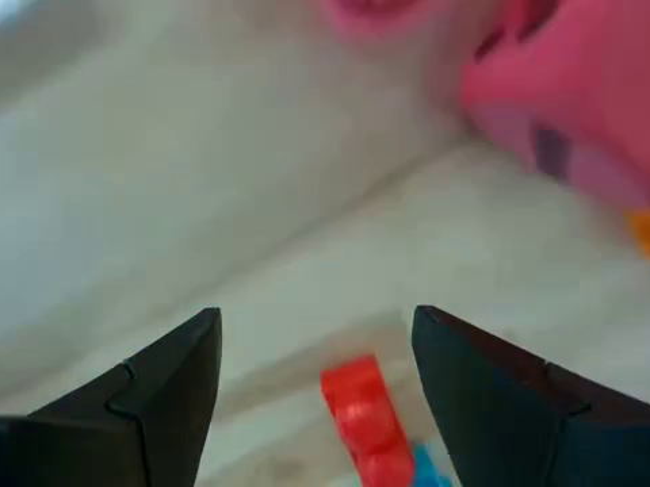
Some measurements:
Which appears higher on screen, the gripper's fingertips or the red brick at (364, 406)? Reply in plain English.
The gripper's fingertips are higher in the shot.
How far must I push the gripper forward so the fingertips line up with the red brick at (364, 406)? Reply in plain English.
7.2 centimetres along the approach axis.
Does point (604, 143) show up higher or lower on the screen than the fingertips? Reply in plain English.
Point (604, 143) is higher in the image.
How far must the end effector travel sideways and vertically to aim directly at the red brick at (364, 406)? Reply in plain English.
It needs 3.0 centimetres right and 8.6 centimetres down.
